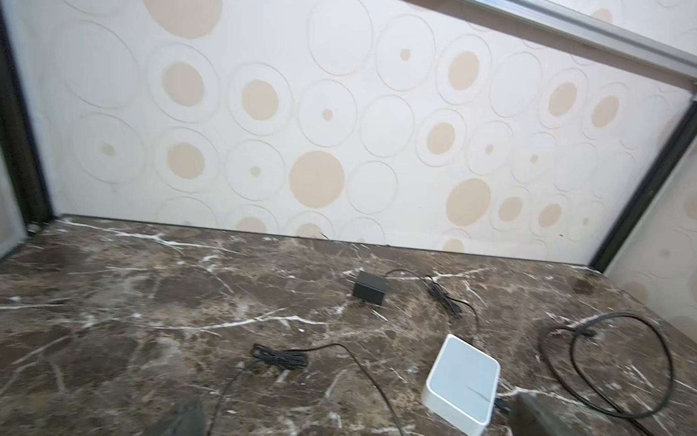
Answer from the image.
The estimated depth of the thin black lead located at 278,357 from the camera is 13.0 inches.
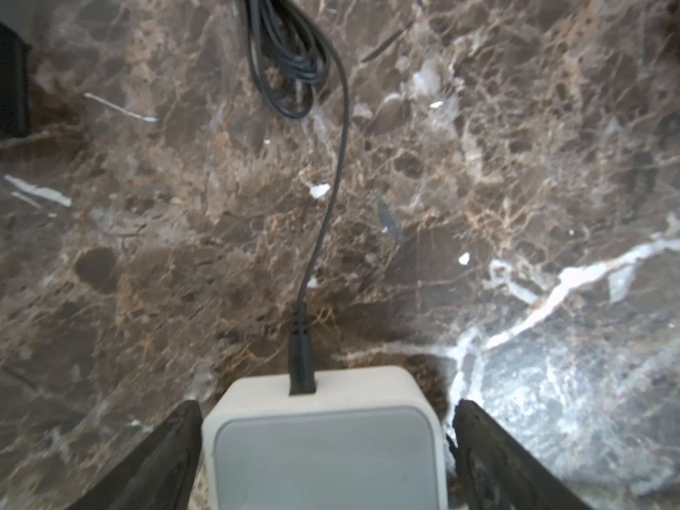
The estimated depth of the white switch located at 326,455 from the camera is 3.2 inches.
